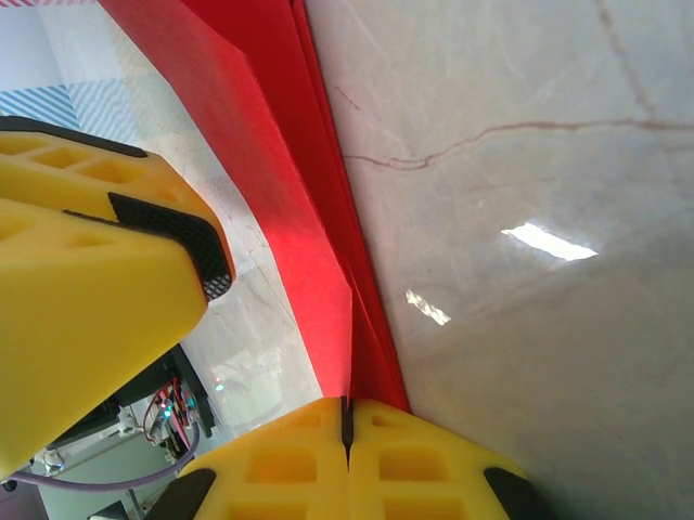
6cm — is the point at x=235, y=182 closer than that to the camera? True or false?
False

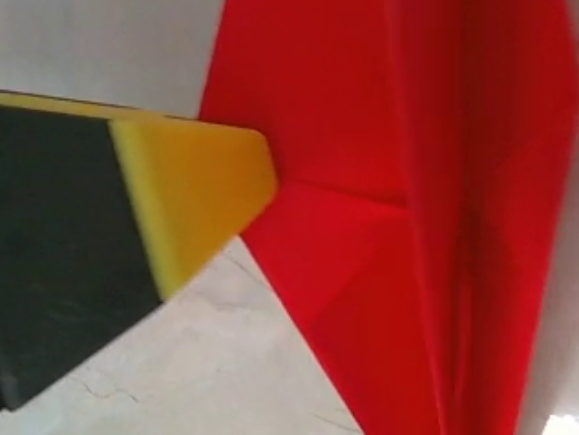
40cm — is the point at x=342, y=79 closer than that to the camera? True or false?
True

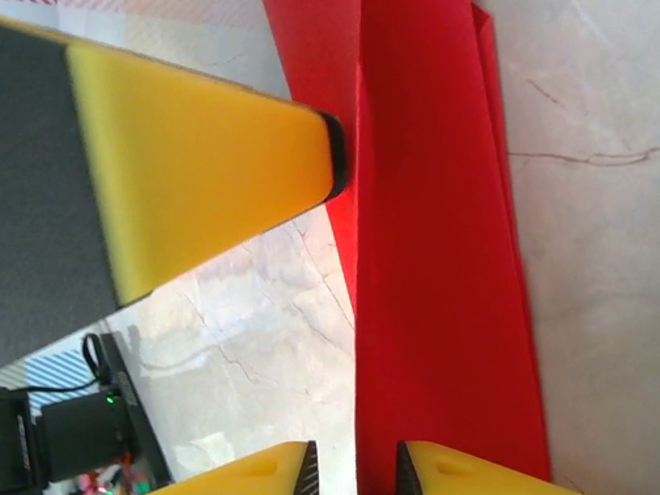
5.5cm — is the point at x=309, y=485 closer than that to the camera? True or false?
False

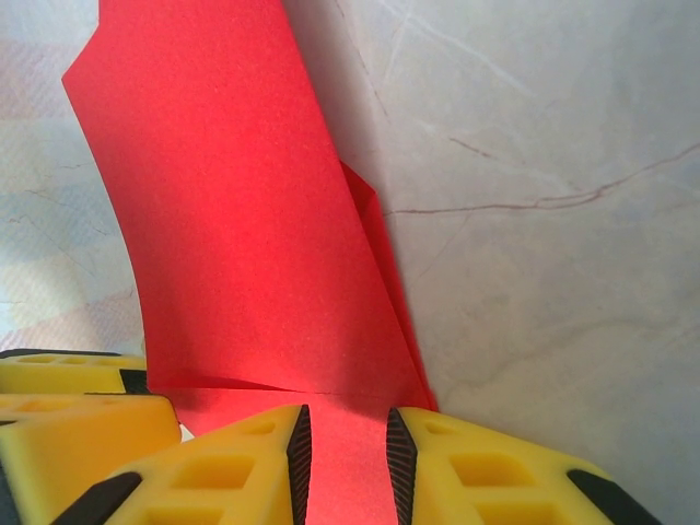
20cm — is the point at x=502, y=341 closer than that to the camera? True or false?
True

